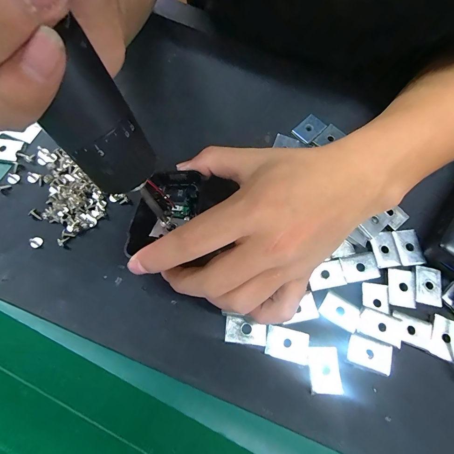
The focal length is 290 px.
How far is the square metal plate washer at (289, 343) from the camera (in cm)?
19.2
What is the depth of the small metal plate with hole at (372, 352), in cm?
19.2
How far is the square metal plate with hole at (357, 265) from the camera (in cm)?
21.7
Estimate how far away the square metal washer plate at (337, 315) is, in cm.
20.4
